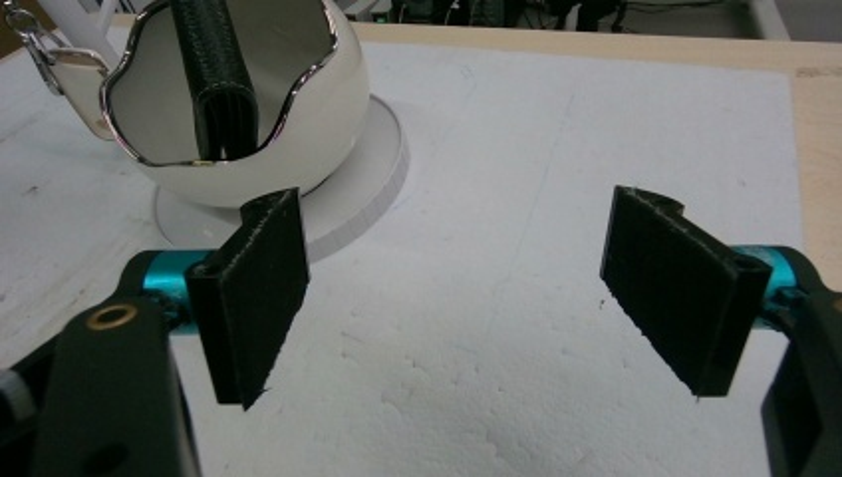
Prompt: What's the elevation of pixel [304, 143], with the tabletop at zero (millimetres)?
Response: about 62 millimetres

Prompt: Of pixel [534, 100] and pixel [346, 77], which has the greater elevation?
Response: pixel [346, 77]

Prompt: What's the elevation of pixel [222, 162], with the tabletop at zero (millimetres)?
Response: about 70 millimetres

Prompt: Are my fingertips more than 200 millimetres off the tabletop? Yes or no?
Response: no

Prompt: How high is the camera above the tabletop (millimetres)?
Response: about 178 millimetres

